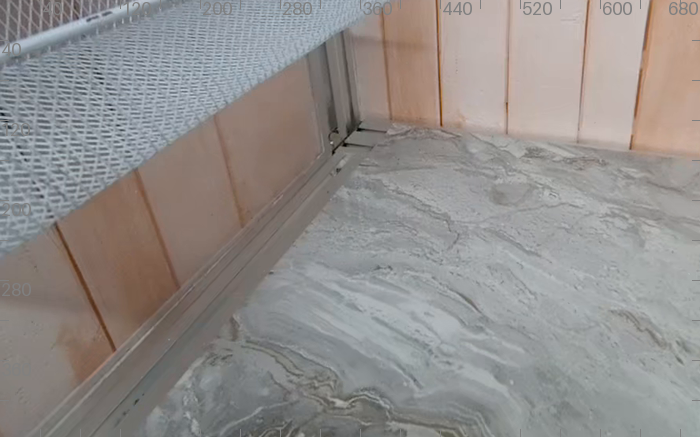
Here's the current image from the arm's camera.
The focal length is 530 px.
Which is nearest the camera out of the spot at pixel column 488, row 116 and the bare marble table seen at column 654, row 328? The bare marble table seen at column 654, row 328
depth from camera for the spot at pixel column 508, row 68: 46.4 cm
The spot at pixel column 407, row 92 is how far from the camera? 53.0 cm
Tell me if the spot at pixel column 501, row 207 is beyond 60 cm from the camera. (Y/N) N
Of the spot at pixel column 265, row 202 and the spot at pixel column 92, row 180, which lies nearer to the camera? The spot at pixel column 92, row 180
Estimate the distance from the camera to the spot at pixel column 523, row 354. 27.6 cm
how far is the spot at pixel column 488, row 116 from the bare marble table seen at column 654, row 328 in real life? 28.0 cm
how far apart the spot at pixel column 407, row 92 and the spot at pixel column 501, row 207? 19.6 cm
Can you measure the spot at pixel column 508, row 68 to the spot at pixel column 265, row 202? 24.6 cm
